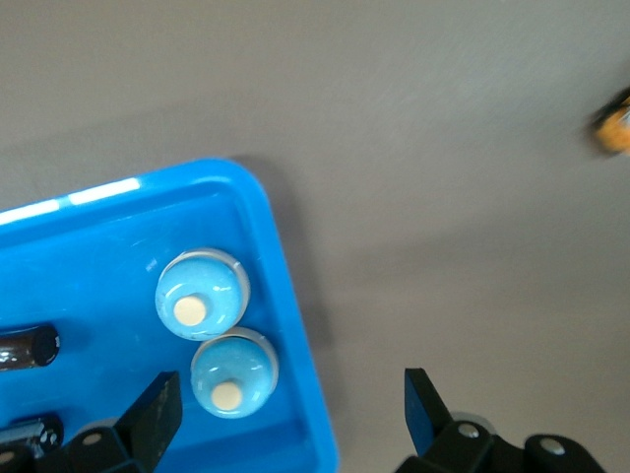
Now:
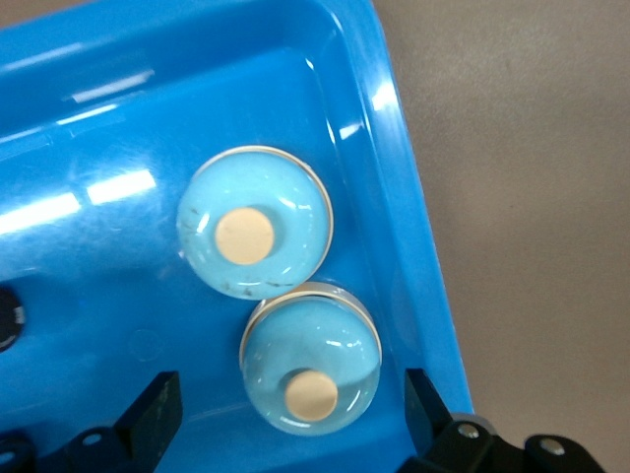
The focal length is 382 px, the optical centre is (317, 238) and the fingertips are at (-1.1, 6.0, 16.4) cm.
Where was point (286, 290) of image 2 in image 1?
[216, 335]
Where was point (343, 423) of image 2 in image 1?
[248, 411]
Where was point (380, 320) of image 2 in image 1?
[279, 349]
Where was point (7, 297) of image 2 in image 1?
[50, 330]
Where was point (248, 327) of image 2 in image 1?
[196, 354]
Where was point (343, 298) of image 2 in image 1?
[251, 337]
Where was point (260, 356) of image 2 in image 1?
[202, 371]
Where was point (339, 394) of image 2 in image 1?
[244, 395]
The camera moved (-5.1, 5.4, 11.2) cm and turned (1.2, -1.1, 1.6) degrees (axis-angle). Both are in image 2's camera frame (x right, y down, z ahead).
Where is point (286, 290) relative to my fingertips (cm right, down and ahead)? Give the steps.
In image 1: (216, 335)
Lens distortion: small
Without the rotation = (216, 335) rotated by (-1.2, 1.1, -1.6) degrees = (226, 346)
Disparity in x = 226 − 286 = -60 px
Pixels from centre = 226 − 317 = -91 px
Depth = (focal length × move right − pixels from centre × move ahead) / disparity = (382 × (-5.1) − (-91) × 11.2) / (-60) = (-1948.2 − (-1019.2)) / (-60) = -929 / (-60) = 15.5 cm
Right of the camera = (x − centre x) × depth / focal length = (286 − 317) × 15.5 / 382 = -1.3 cm
Down from the camera = (y − centre y) × depth / focal length = (290 − 238) × 15.5 / 382 = 2.1 cm
From the fingertips = (right, down, depth) − fingertips = (-1.3, 2.1, 15.5) − (-1.1, 6.0, 16.4) = (-0.2, -3.9, -0.9) cm
Between the fingers? no
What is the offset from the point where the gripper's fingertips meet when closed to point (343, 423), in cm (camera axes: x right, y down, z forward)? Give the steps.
In image 1: (248, 411)
Lens distortion: small
Without the rotation = (248, 411) rotated by (-1.2, 1.1, -1.6) degrees = (260, 422)
Disparity in x = 260 − 343 = -83 px
Pixels from centre = 260 − 317 = -57 px
Depth = (focal length × move right − pixels from centre × move ahead) / disparity = (382 × (-5.1) − (-57) × 11.2) / (-83) = (-1948.2 − (-638.4)) / (-83) = -1309.8 / (-83) = 15.8 cm
Right of the camera = (x − centre x) × depth / focal length = (343 − 317) × 15.8 / 382 = 1.1 cm
Down from the camera = (y − centre y) × depth / focal length = (423 − 238) × 15.8 / 382 = 7.7 cm
From the fingertips = (right, down, depth) − fingertips = (1.1, 7.7, 15.8) − (-1.1, 6.0, 16.4) = (2.2, 1.7, -0.6) cm
Between the fingers? maybe
